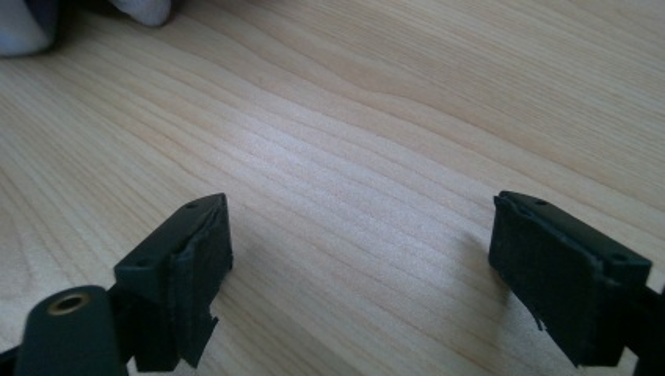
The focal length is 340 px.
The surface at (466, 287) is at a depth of 0.10 metres.
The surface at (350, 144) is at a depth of 0.13 metres.
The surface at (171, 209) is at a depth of 0.12 metres.
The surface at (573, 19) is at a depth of 0.16 metres.
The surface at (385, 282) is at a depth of 0.10 metres.
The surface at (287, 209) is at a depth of 0.12 metres.
